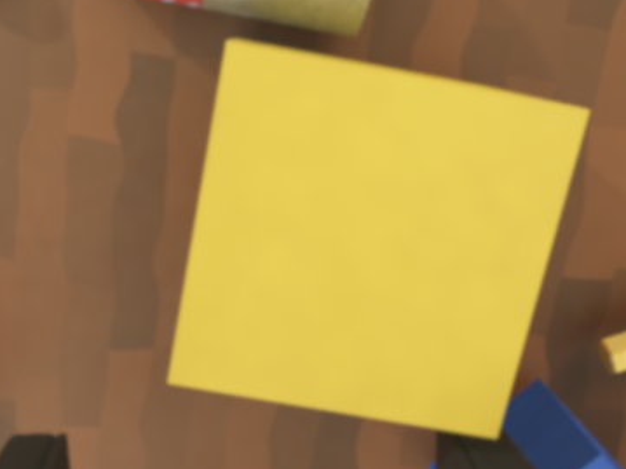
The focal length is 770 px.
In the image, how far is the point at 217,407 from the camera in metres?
0.170

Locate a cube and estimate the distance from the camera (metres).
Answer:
(370,237), 0.110 metres

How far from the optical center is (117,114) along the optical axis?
0.500 ft

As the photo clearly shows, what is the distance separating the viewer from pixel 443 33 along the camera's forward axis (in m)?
0.153

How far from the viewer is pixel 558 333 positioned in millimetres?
171

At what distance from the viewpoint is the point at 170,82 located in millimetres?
152

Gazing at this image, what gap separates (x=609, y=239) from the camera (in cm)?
16.6

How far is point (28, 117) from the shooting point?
151 millimetres
